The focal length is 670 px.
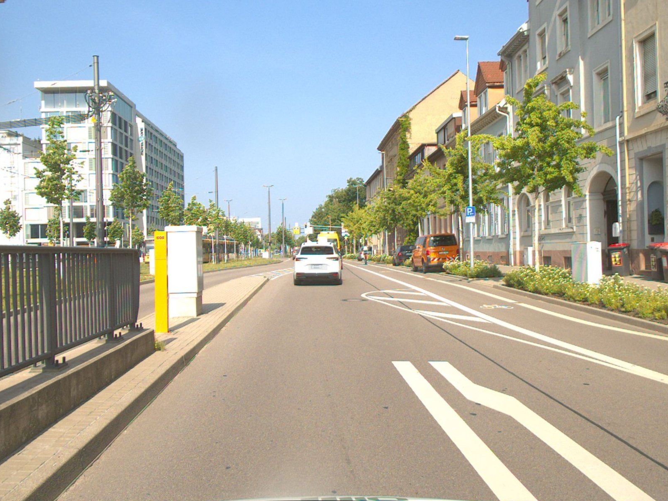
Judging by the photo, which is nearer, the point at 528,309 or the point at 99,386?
the point at 99,386

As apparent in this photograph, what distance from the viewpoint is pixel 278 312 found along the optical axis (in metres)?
15.9

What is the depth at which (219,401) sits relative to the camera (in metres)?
6.87

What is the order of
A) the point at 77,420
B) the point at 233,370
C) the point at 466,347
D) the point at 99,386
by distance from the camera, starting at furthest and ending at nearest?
the point at 466,347 > the point at 233,370 > the point at 99,386 > the point at 77,420

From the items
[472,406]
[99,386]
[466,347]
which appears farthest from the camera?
[466,347]

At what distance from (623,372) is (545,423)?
314 cm

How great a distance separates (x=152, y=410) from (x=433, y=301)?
43.4 ft

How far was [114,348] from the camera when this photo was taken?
722 cm

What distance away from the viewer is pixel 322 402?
274 inches

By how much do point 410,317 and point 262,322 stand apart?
3.27 m

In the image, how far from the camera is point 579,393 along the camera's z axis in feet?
24.5

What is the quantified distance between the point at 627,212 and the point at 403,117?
173ft

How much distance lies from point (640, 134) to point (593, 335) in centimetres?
1276

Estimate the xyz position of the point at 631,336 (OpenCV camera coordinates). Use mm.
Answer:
(5220, 1444, 11978)

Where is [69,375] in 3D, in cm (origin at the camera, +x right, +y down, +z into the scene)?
(-220, 99, 556)

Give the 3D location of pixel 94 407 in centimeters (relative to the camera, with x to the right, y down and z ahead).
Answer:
(-211, 132, 590)

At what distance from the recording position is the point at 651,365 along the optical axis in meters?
9.24

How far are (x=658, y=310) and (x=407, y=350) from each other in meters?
6.74

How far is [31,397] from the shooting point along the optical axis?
4.75m

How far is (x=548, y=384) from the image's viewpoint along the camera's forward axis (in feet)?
26.0

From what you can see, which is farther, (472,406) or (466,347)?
(466,347)

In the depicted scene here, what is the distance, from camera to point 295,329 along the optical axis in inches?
507

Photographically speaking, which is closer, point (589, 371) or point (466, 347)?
point (589, 371)
